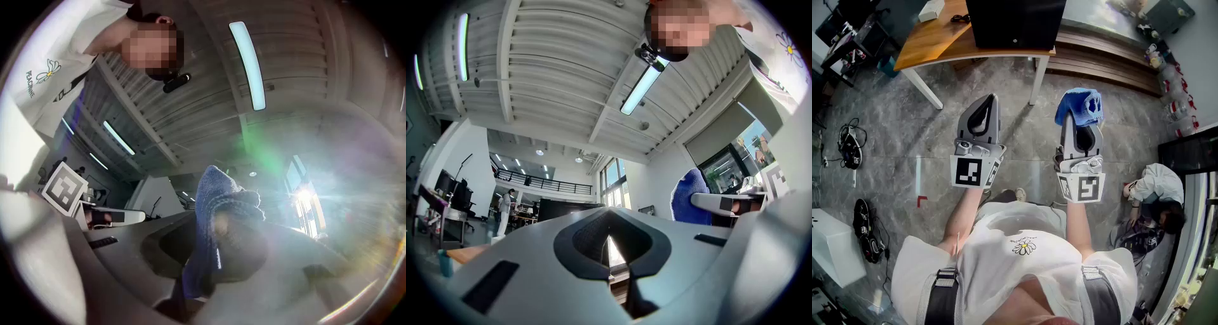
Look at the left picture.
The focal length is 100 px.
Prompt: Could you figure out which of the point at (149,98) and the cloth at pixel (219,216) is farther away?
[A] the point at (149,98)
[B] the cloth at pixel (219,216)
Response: A

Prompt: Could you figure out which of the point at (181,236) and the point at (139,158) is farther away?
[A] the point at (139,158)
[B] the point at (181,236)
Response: A

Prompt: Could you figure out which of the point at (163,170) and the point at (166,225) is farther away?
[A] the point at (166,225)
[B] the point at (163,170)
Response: B

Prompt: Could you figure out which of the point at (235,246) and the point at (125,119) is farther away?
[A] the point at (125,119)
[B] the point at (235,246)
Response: A

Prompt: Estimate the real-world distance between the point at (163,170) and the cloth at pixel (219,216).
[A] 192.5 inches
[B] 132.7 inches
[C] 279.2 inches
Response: B

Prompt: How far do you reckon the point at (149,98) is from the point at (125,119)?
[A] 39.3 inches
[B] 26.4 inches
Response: A

